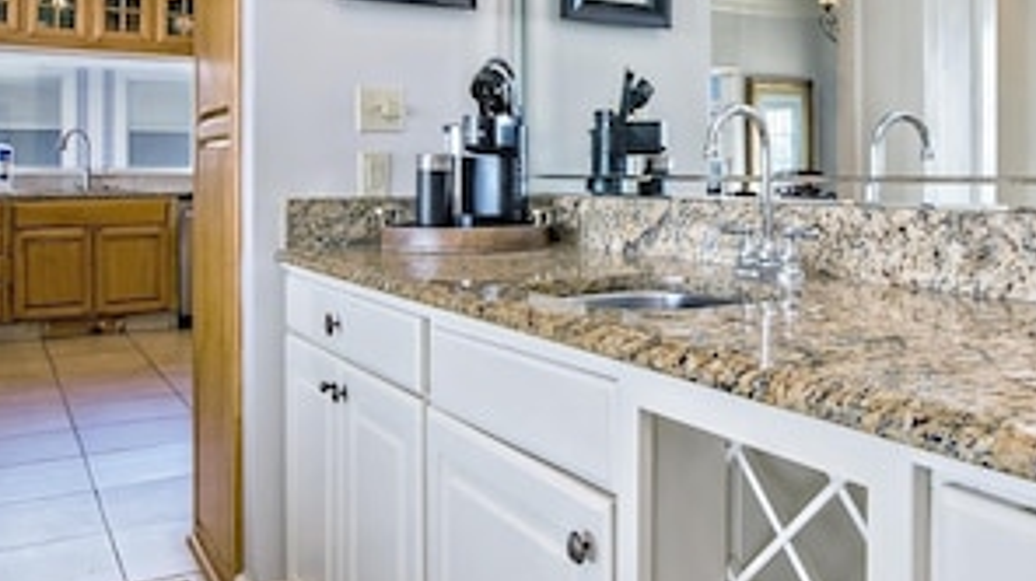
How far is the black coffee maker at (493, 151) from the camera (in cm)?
227.9
